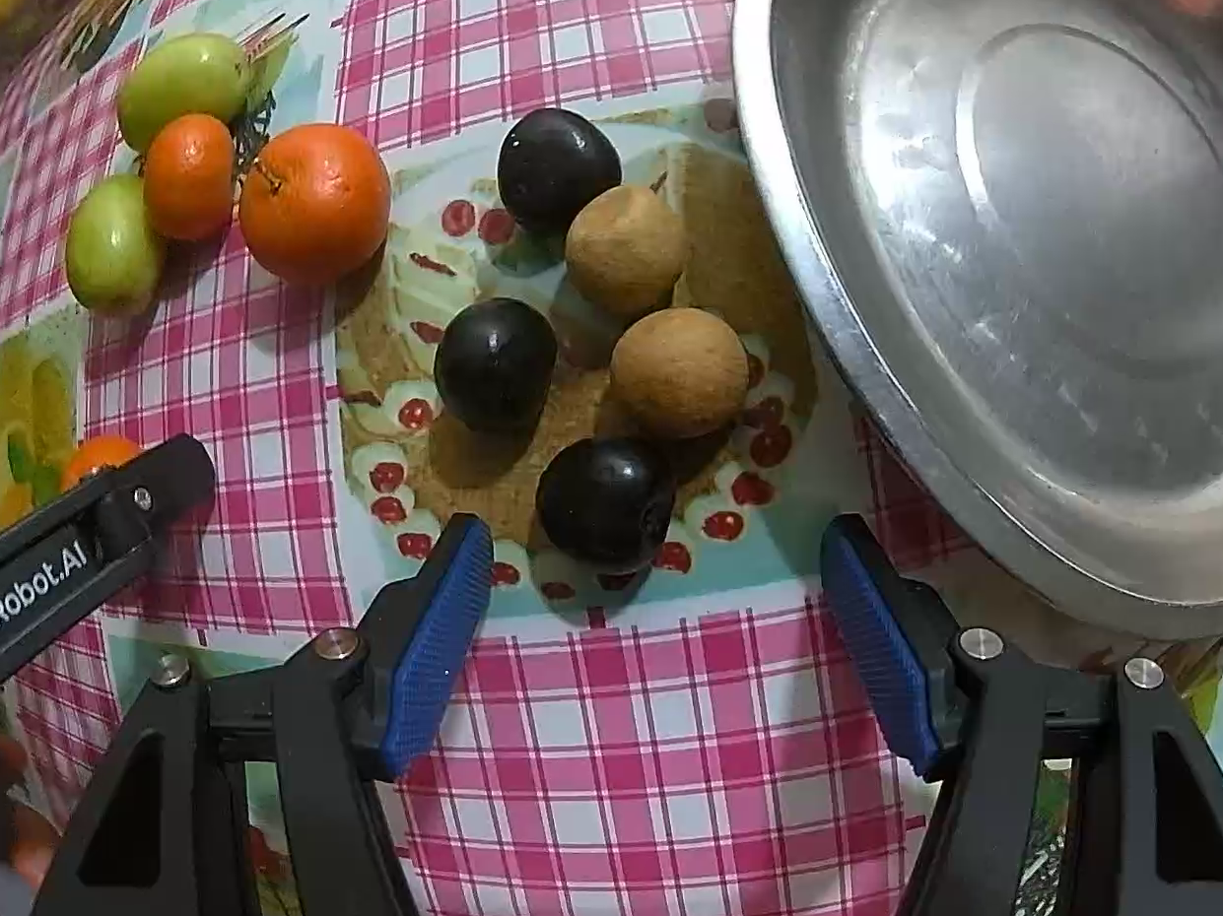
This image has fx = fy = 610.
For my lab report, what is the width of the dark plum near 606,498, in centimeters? My estimate is 2.7 centimeters.
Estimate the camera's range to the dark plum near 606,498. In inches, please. It's about 4.2 inches away.
